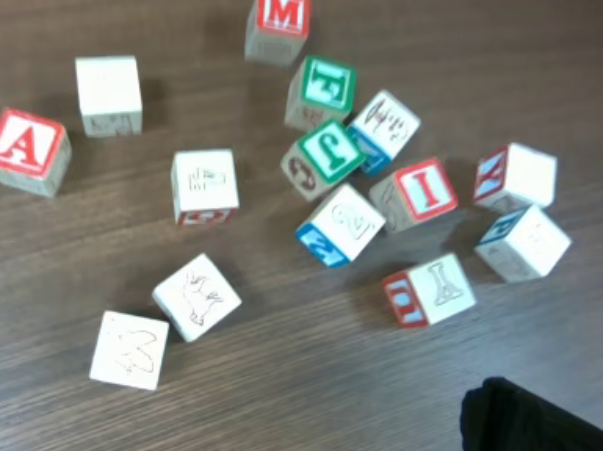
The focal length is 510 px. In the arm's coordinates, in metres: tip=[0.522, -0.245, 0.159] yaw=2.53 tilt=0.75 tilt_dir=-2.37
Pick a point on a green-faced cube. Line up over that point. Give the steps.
Green-faced cube: pixel (323, 158)
Where the gripper would land: (171, 382)
Gap right in the picture ≈ 0.073 m
Gap up in the picture ≈ 0.112 m
Picture right, in the arm's axes = (cos(yaw), sin(yaw)) = (cos(2.53), sin(2.53)) = (-0.819, 0.574)
Picture up, in the arm's axes = (-sin(yaw), cos(yaw)) = (-0.574, -0.819)
Move = gap right × picture right + gap up × picture up = 0.073 × (-0.819, 0.574) + 0.112 × (-0.574, -0.819) = (-0.124, -0.050) m
New position = tip + move = (0.522, -0.245) + (-0.124, -0.050) = (0.398, -0.295) m
Distance to move = √((-0.124)² + (-0.050)²) = 0.134 m
Already lined up (within 0.02 m)? 0.134 ≥ 0.02, so no
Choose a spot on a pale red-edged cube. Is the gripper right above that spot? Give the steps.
Pale red-edged cube: pixel (414, 198)
Where the gripper would land: (171, 382)
Gap right in the picture ≈ 0.123 m
Gap up in the picture ≈ 0.095 m
Picture right, in the arm's axes = (cos(yaw), sin(yaw)) = (cos(2.53), sin(2.53)) = (-0.819, 0.574)
Picture up, in the arm's axes = (-sin(yaw), cos(yaw)) = (-0.574, -0.819)
Move = gap right × picture right + gap up × picture up = 0.123 × (-0.819, 0.574) + 0.095 × (-0.574, -0.819) = (-0.155, -0.007) m
New position = tip + move = (0.522, -0.245) + (-0.155, -0.007) = (0.367, -0.252) m
Distance to move = √((-0.155)² + (-0.007)²) = 0.155 m
Lined up (within 0.02 m)? 0.155 ≥ 0.02, so no
